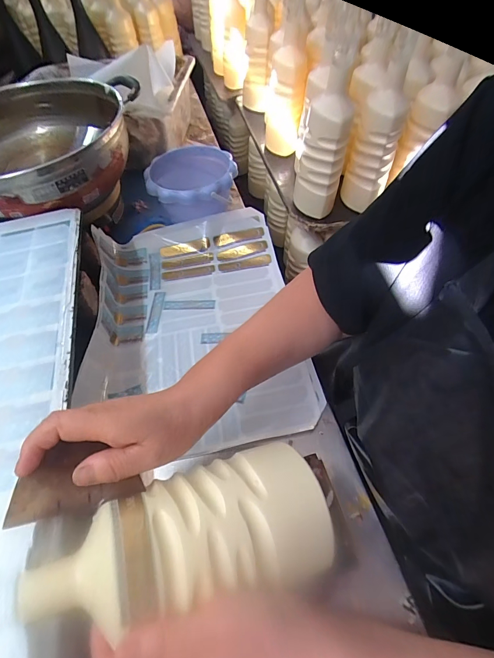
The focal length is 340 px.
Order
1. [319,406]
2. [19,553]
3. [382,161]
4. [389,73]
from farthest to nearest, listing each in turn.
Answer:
[382,161], [389,73], [319,406], [19,553]

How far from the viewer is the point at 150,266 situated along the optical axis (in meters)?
0.61

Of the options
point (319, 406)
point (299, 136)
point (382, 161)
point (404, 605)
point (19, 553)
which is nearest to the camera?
point (19, 553)

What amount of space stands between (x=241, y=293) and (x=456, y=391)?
0.37 m

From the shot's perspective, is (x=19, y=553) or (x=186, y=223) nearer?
(x=19, y=553)

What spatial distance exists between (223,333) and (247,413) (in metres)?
0.13

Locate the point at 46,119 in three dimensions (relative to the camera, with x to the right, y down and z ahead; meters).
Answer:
(-0.387, -0.405, 0.652)

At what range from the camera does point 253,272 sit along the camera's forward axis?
58.6 cm

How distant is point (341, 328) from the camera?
385 mm

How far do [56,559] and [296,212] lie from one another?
23.70 inches

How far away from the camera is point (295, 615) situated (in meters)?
0.22

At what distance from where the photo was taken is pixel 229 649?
20.1cm

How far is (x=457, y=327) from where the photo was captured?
23.1 cm

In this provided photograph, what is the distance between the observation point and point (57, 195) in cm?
48.6

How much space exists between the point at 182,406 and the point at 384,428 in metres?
0.17

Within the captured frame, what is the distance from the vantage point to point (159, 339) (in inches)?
20.49

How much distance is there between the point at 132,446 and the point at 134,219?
0.55 meters

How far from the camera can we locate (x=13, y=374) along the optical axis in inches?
13.80

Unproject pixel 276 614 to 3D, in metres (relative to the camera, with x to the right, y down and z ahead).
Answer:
(0.019, 0.185, 0.219)

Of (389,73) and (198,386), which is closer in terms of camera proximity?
(198,386)

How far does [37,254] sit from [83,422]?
0.30 m

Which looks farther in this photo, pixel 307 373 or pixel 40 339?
pixel 307 373

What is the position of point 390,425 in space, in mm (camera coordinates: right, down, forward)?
(121, 82, 286)
